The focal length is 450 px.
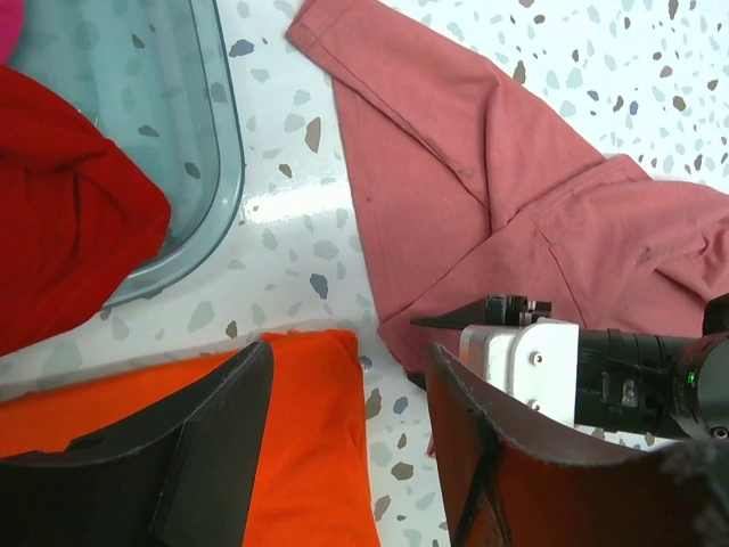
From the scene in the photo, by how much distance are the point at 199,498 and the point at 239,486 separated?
0.03m

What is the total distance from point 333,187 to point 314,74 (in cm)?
8.8

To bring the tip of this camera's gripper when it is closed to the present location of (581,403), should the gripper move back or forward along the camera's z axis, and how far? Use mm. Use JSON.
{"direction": "forward", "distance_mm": 92}

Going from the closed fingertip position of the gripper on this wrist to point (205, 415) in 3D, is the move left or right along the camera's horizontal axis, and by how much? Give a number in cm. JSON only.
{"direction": "left", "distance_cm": 2.4}

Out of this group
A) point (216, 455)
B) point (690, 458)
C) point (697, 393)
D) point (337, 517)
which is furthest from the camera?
point (337, 517)

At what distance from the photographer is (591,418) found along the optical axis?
0.24 meters

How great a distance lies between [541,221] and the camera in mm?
413

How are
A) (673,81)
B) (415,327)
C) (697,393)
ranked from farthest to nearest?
(673,81) → (415,327) → (697,393)

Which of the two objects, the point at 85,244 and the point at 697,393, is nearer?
the point at 697,393

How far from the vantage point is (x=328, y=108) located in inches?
13.69

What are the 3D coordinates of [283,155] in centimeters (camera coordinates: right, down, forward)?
(-6.7, -9.2, 33.6)

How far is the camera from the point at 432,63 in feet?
1.24

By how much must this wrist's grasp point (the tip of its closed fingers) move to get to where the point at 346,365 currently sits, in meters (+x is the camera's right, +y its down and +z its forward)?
(-0.010, 0.041, 0.181)

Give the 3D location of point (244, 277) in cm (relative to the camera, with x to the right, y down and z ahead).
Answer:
(-9.4, 0.0, 32.9)

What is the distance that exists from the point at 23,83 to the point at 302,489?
1.018 feet

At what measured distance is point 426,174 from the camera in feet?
1.24

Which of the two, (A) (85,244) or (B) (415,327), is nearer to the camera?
(A) (85,244)

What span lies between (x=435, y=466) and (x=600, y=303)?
21.8 cm

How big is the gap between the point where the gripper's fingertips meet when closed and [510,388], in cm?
7.4

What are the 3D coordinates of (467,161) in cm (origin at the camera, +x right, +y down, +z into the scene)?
(8.4, -10.2, 39.1)

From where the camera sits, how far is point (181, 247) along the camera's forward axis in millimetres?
249

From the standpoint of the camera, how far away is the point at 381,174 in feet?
1.19

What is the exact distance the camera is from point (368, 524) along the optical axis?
33.7 cm

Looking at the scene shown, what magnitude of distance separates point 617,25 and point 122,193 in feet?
1.61

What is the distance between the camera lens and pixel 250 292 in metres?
0.33

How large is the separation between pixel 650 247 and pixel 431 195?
0.23m

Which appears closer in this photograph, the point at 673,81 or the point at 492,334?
the point at 492,334
